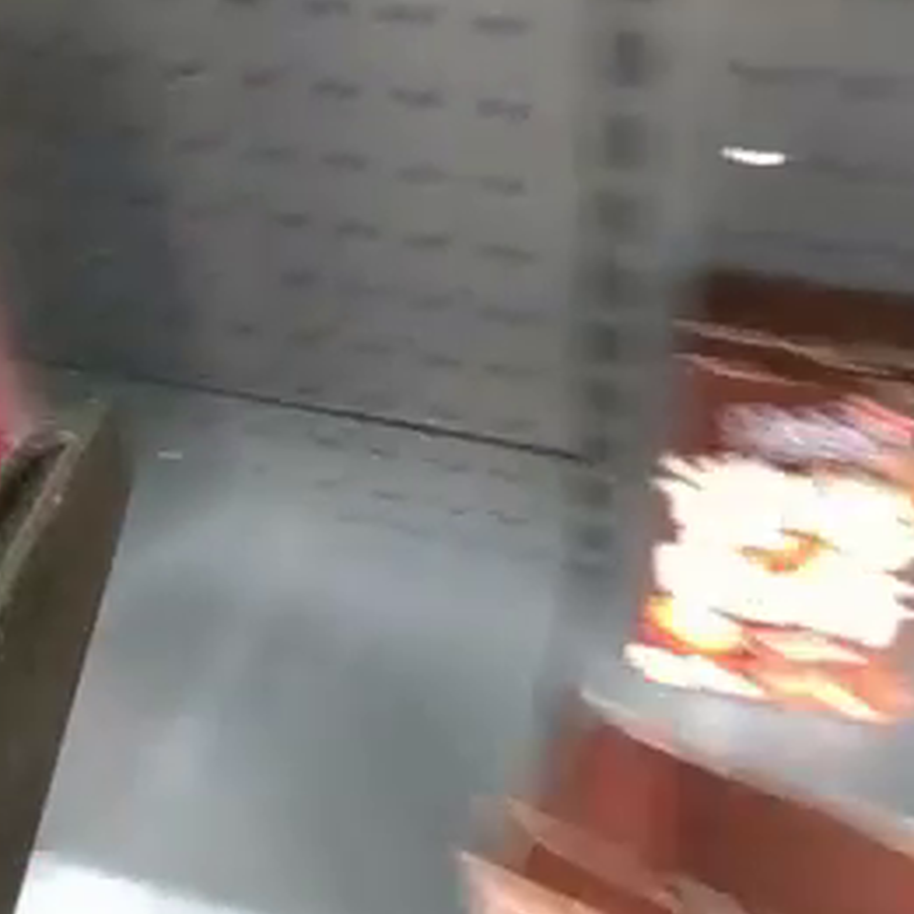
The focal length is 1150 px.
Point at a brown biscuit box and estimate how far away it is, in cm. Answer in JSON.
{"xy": [828, 485], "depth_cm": 33.9}
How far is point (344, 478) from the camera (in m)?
0.452
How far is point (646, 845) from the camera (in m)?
0.224
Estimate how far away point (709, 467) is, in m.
0.346
